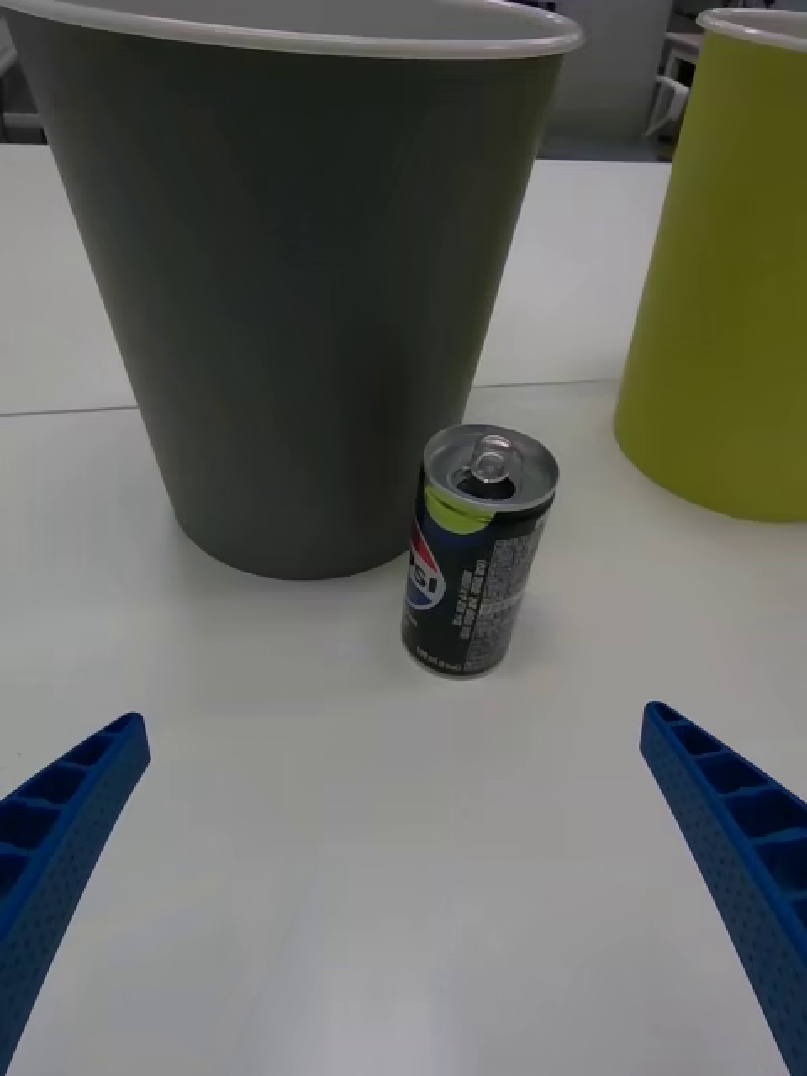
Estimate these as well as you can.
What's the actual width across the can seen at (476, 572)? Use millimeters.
48 mm
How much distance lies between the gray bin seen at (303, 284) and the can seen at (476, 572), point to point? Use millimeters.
120 mm
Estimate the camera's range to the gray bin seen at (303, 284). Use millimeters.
221 mm
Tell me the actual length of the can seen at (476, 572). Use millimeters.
114 mm
